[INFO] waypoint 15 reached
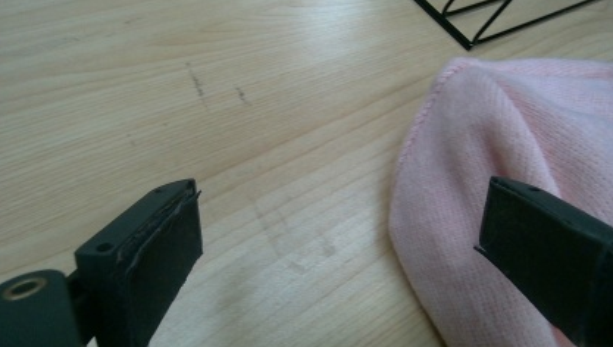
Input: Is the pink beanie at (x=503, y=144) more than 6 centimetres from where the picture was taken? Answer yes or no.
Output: yes
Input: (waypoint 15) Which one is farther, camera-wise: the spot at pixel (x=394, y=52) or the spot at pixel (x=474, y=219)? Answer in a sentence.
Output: When the spot at pixel (x=394, y=52) and the spot at pixel (x=474, y=219) are compared by camera distance, the farther is the spot at pixel (x=394, y=52).
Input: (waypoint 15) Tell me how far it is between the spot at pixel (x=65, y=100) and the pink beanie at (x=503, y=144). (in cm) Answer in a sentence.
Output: The straight-line distance between the spot at pixel (x=65, y=100) and the pink beanie at (x=503, y=144) is 21 centimetres.
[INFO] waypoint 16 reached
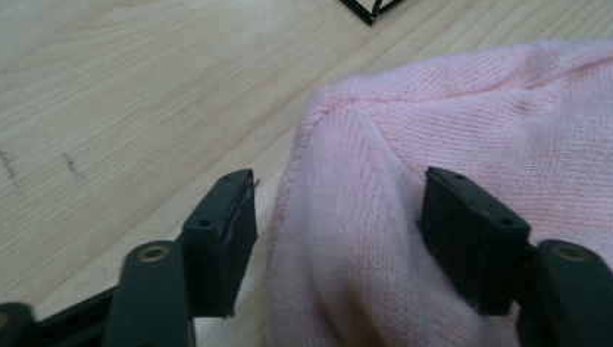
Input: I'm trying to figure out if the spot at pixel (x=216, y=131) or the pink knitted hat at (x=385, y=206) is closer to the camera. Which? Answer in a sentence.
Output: Of the pink knitted hat at (x=385, y=206) and the spot at pixel (x=216, y=131), the one nearer the lens is the pink knitted hat at (x=385, y=206).
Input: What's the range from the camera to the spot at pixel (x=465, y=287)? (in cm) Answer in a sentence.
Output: The range from the camera to the spot at pixel (x=465, y=287) is 8 centimetres.
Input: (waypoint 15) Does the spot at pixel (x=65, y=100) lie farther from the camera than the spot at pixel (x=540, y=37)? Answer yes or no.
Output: no
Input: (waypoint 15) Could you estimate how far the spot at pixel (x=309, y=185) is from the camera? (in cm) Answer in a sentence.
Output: Along the camera's viewing axis, the spot at pixel (x=309, y=185) is 16 centimetres out.
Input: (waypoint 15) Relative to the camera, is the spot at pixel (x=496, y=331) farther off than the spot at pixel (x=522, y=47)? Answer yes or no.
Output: no
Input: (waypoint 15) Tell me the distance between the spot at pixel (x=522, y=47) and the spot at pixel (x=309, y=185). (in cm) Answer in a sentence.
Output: The spot at pixel (x=309, y=185) lies at a distance from the spot at pixel (x=522, y=47) of about 18 centimetres.
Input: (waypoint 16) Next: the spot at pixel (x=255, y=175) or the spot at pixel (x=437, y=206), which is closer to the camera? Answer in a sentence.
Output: For the spot at pixel (x=255, y=175) versus the spot at pixel (x=437, y=206), closer to the camera is the spot at pixel (x=437, y=206).
